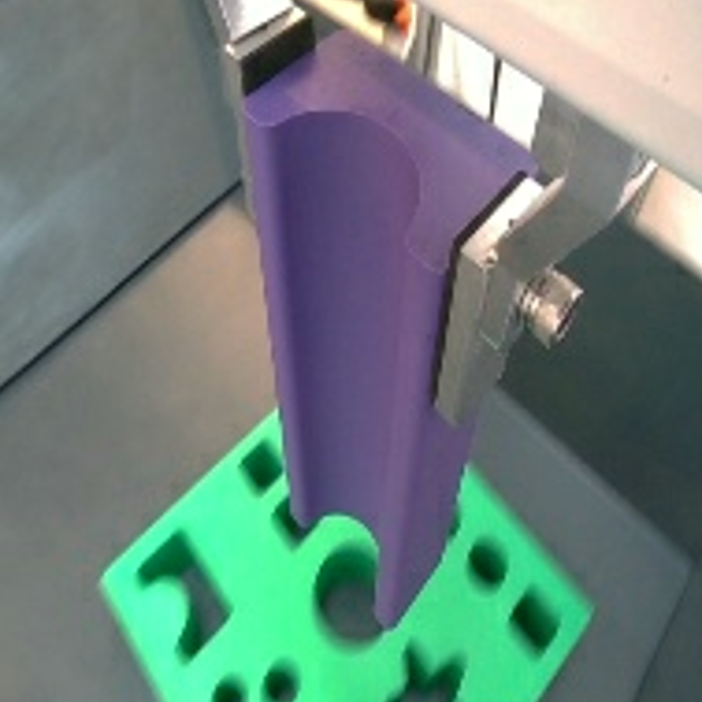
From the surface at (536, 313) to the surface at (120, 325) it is 48.8 cm.
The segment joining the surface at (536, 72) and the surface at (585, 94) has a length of 0.7 cm.
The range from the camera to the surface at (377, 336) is 17.3 cm.
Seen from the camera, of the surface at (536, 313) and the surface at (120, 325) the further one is the surface at (120, 325).
